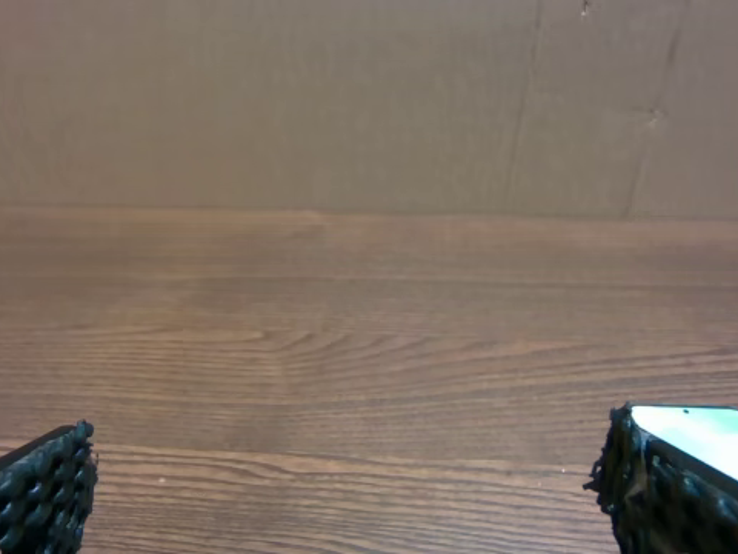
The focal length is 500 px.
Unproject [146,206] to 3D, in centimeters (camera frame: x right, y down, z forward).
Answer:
(-28.3, -8.9, 61.6)

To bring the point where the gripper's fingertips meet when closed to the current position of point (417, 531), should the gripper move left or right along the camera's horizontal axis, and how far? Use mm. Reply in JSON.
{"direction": "right", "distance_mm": 33}

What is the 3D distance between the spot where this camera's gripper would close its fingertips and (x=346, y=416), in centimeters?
23.9

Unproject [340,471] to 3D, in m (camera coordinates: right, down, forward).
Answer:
(-0.017, 0.113, 0.289)

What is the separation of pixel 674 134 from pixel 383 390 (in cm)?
46.8

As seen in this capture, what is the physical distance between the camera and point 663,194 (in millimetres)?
615

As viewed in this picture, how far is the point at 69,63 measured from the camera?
53.3cm

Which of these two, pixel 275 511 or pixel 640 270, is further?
pixel 640 270

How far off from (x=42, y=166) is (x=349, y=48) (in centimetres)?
40.5

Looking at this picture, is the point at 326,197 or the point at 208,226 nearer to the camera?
the point at 208,226

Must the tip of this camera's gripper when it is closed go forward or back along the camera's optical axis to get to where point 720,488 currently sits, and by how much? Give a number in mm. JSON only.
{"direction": "back", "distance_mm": 22}

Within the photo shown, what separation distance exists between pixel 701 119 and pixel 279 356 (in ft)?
1.74

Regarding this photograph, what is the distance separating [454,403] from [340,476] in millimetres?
96

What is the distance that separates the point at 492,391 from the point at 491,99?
347 millimetres

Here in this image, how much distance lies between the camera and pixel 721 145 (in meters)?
0.59

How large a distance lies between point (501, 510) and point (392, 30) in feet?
1.51

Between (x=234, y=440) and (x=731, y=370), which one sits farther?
(x=731, y=370)

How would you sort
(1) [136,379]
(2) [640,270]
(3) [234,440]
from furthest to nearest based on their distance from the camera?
(2) [640,270] → (1) [136,379] → (3) [234,440]

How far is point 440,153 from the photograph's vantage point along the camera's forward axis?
1.927 ft

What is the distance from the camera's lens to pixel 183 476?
0.920ft

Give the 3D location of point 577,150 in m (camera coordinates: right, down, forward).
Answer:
(0.236, -0.145, 0.588)

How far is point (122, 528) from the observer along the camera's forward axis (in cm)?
25.1

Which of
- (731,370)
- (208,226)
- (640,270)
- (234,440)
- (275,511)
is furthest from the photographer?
(208,226)

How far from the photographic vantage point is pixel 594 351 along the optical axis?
395mm

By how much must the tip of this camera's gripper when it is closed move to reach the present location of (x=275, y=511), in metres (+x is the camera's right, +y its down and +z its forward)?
(-0.042, 0.092, 0.170)

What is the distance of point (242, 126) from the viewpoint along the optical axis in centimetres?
57.0

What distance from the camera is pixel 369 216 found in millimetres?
605
